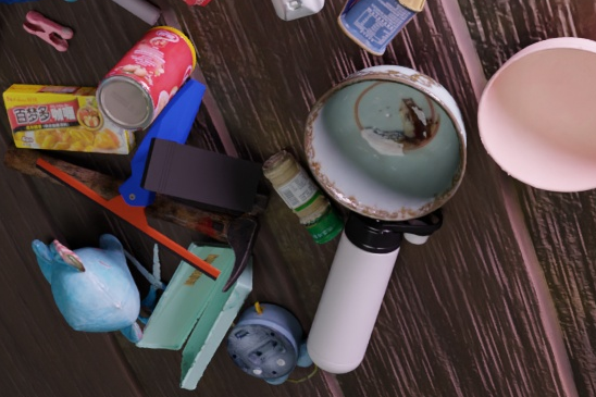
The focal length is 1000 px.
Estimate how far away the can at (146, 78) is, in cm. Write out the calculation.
Opposite edges: (183, 33), (110, 122)
Physical size across the view ≈ 12.1 cm
Apparent size = √((183 - 110)² + (122 - 33)²) = 115 px
Depth = focal length · physical size / apparent size = 1000 · 12.1 / 115 = 105.2 cm
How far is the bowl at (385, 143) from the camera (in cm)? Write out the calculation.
Opposite edges: (304, 143), (466, 143)
Physical size across the view ≈ 16.2 cm
Apparent size = 466 - 304 = 162 px
Depth = focal length · physical size / apparent size = 1000 · 16.2 / 162 = 100.0 cm
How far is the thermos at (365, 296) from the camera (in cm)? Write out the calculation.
Opposite edges: (432, 212), (338, 373)
Physical size across the view ≈ 21.1 cm
Apparent size = √((432 - 338)² + (373 - 212)²) = 186 px
Depth = focal length · physical size / apparent size = 1000 · 21.1 / 186 = 113.4 cm
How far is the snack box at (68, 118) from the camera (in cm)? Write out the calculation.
Opposite edges: (9, 125), (133, 133)
Physical size across the view ≈ 14.5 cm
Apparent size = √((133 - 9)² + (133 - 125)²) = 124 px
Depth = focal length · physical size / apparent size = 1000 · 14.5 / 124 = 116.9 cm
